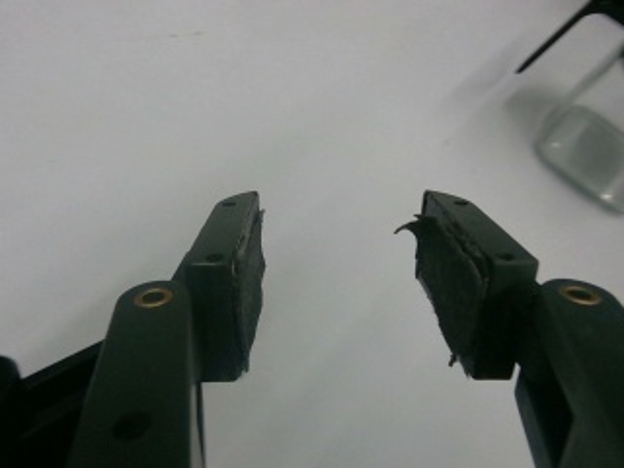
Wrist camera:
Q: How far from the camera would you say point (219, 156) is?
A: 20.7 cm
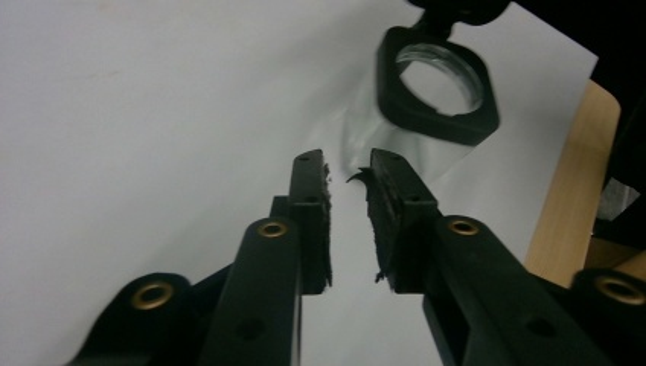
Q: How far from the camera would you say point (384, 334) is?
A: 19.4 cm
